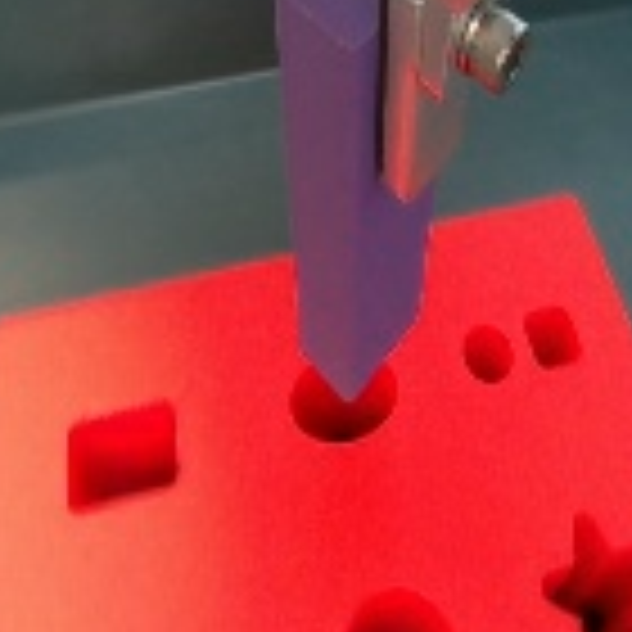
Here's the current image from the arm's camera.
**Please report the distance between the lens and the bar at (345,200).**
Roughly 0.147 metres

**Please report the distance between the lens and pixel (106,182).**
Roughly 0.347 metres

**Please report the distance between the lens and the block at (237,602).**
Roughly 0.215 metres

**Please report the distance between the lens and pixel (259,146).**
Roughly 0.358 metres

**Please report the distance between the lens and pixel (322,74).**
Roughly 0.127 metres

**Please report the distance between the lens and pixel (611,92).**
Roughly 0.377 metres

